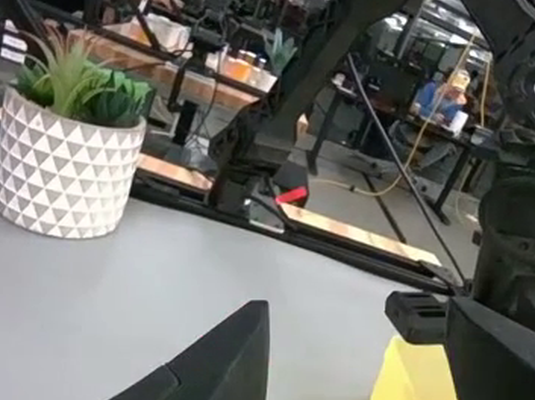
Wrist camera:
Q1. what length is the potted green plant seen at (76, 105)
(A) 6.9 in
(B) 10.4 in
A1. A

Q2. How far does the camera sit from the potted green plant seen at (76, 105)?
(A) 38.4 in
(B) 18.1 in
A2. B

